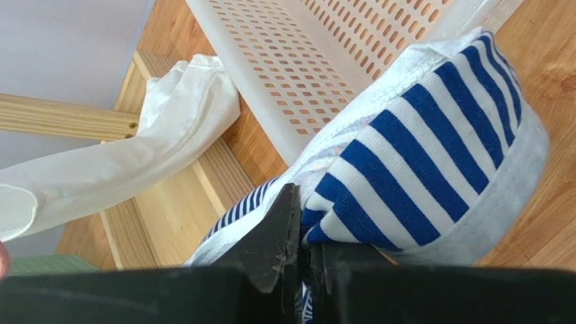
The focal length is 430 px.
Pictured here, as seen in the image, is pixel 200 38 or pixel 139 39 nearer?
pixel 200 38

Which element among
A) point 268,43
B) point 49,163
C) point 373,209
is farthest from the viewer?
point 268,43

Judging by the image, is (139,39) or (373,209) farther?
(139,39)

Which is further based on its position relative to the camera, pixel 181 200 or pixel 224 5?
pixel 181 200

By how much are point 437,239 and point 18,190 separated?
28.9 centimetres

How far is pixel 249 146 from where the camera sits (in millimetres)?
484

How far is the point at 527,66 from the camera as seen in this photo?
26.8 cm

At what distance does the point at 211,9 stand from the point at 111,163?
16.1cm

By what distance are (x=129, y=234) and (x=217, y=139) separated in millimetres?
229

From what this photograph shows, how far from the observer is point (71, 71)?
0.74 m

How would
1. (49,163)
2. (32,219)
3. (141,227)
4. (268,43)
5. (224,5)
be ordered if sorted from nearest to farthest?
(32,219) < (49,163) < (268,43) < (224,5) < (141,227)

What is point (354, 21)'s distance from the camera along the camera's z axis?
37.8cm

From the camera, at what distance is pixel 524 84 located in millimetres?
268

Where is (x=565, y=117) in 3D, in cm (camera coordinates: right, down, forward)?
(16.9, -2.7, 25.0)

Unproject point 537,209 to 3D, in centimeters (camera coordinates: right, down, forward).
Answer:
(15.6, 2.9, 25.8)

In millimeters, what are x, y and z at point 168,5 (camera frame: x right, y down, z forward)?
(-183, -243, 667)

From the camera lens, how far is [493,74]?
0.11 m

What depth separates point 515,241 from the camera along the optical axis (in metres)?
0.27

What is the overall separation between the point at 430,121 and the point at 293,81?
24.2cm

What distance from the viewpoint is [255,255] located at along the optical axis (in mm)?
90

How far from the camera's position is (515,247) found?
0.875 feet

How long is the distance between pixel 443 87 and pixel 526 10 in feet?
0.74

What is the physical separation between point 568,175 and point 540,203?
0.02m
